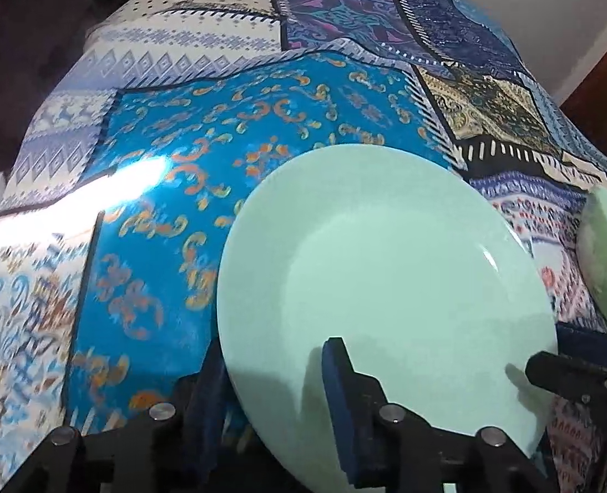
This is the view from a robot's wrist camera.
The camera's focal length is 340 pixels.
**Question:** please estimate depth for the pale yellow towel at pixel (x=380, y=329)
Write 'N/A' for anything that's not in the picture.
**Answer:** N/A

